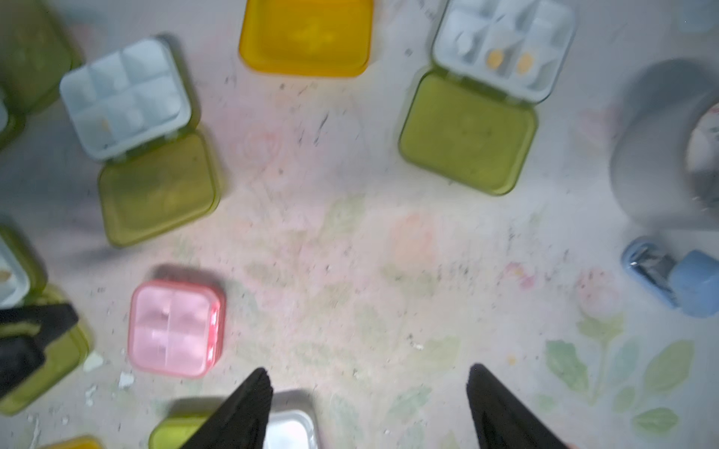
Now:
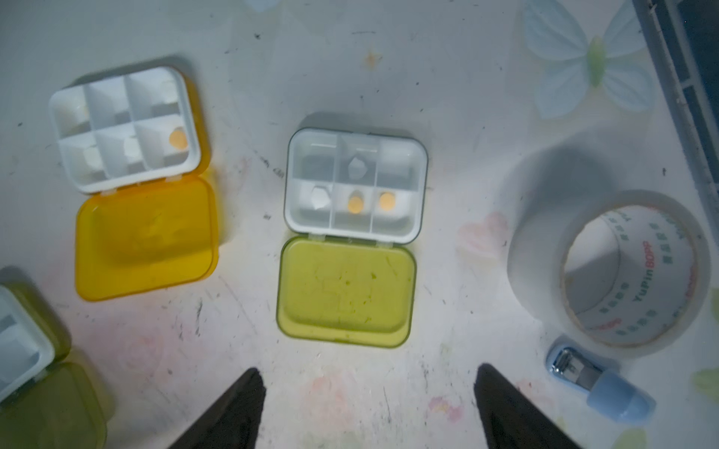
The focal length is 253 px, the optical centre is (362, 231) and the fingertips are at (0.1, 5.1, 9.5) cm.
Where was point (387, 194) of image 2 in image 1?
[526, 56]
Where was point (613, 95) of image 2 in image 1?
out of view
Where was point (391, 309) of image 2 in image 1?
[496, 167]
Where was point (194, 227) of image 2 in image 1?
[342, 41]
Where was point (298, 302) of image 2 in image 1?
[415, 138]
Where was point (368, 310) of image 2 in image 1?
[476, 162]
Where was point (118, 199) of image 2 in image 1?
out of view
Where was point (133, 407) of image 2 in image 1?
[238, 195]
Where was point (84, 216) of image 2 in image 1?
[254, 1]
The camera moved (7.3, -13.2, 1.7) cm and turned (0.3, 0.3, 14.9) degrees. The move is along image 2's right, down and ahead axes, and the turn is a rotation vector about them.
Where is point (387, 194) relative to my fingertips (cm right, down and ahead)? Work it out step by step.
In image 1: (526, 56)
Lens distortion: small
Corrected for the turn = (526, 56) rotated by (-0.3, -0.3, -14.9) degrees = (474, 23)
Disparity in y = 23 - 194 = -171 px
Pixels from centre = 23 - 231 = -208 px
Depth = (focal length * move down - pixels from centre * move ahead) / disparity = (253 * (-13.2) - (-208) * 1.7) / (-171) = (-3339.6 - (-353.6)) / (-171) = -2986 / (-171) = 17.5 cm
Right of the camera: about 1.8 cm
Down from the camera: about -2.4 cm
Offset = (right, down, depth) - fingertips = (1.8, -2.4, 17.5) - (0.1, 5.1, 9.5) = (1.7, -7.5, 8.0) cm
Would the fingertips close on that exact spot? no
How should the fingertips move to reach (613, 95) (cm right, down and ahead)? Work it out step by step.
In image 1: out of view, so can't triangulate
Estimated depth: about 18.7 cm
Right of the camera: about 18.6 cm
Down from the camera: about -9.4 cm
Offset = (right, down, depth) - fingertips = (18.6, -9.4, 18.7) - (0.1, 5.1, 9.5) = (18.5, -14.5, 9.2) cm
Would the fingertips close on that exact spot? no
